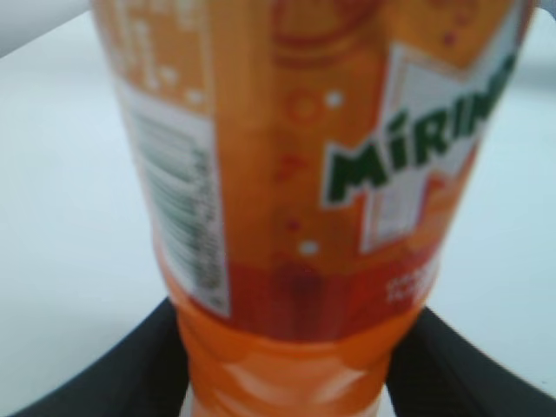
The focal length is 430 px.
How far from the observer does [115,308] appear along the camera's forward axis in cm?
17.1

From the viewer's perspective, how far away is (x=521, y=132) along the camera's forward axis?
0.823 feet

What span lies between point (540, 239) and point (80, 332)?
0.636 ft

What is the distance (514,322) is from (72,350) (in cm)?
16.3

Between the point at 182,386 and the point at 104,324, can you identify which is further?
the point at 104,324

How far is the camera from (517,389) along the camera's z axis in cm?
7.2

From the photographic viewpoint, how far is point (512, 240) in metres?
0.189

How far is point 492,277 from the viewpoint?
6.87 inches

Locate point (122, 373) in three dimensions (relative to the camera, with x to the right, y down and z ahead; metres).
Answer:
(-0.028, 0.033, 0.078)

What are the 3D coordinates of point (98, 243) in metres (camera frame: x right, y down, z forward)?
(-0.082, 0.023, 0.197)

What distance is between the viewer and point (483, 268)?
0.178 meters

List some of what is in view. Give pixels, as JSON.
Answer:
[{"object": "bottle", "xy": [304, 200]}]

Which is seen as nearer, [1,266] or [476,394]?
[476,394]

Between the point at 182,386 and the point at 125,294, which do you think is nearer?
the point at 182,386

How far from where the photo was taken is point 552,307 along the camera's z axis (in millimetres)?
162

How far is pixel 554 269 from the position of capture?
0.175 meters

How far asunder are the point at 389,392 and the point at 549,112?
231mm
